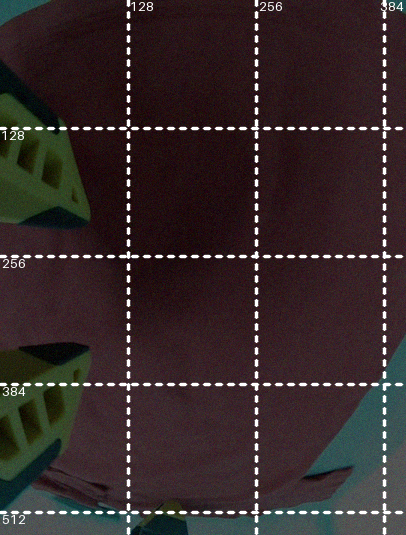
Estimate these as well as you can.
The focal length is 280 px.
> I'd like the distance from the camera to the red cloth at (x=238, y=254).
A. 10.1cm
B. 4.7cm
A
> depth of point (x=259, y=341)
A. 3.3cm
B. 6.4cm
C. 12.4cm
C
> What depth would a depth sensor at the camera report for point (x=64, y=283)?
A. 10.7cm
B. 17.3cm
A
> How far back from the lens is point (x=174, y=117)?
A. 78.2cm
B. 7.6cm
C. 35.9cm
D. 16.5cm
B
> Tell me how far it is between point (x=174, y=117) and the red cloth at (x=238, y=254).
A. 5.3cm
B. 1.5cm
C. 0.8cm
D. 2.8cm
A
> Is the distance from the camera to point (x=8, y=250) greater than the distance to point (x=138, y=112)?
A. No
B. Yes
B
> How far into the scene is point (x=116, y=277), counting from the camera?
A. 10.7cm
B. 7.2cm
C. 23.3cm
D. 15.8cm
A
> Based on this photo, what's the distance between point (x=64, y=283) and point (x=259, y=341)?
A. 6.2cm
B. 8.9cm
B
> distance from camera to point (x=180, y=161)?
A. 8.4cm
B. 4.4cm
A
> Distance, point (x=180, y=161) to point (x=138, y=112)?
2.2cm.
